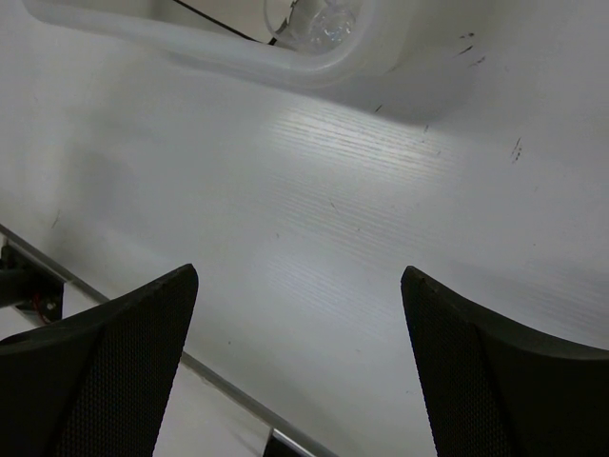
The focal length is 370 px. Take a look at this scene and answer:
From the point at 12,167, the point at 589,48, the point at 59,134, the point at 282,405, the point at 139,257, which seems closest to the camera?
the point at 589,48

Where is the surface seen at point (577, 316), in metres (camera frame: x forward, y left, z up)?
(0.271, -0.194, -0.067)

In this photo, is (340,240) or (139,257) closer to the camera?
(340,240)

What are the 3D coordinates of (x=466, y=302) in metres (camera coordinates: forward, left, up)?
(0.102, -0.042, -0.021)

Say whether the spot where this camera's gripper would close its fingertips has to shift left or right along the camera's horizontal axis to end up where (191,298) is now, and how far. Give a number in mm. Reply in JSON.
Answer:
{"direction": "left", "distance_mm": 41}

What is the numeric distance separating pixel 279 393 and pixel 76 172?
1.442ft

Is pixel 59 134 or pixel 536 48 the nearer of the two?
pixel 536 48

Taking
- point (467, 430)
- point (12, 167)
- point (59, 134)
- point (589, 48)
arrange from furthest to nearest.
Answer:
point (12, 167)
point (59, 134)
point (589, 48)
point (467, 430)

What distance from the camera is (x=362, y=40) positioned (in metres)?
0.20

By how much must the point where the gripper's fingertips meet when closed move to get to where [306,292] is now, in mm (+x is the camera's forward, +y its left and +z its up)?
(232, 0, -49)

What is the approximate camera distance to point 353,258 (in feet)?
1.16

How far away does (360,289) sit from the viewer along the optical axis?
0.35 meters

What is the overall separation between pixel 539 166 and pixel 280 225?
0.24 m

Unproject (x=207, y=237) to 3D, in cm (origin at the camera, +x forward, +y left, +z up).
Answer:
(43.9, 12.3, -1.4)

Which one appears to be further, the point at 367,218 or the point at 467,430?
the point at 367,218

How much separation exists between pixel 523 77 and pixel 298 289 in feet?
0.89

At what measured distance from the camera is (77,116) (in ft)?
1.78

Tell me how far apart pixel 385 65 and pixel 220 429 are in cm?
44.2

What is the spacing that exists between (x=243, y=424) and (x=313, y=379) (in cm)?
11.6

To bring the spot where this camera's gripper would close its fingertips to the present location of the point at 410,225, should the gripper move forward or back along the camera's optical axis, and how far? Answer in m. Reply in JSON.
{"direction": "forward", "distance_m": 0.175}

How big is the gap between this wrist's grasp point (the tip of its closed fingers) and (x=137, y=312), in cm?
6.5

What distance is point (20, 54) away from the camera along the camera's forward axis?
1.969 feet

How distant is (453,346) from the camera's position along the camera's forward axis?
3.67 inches

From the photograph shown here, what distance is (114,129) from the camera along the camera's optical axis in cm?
50.3

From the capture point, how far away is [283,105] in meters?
0.37

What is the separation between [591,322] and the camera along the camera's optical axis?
0.27 meters

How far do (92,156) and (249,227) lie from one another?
0.971ft
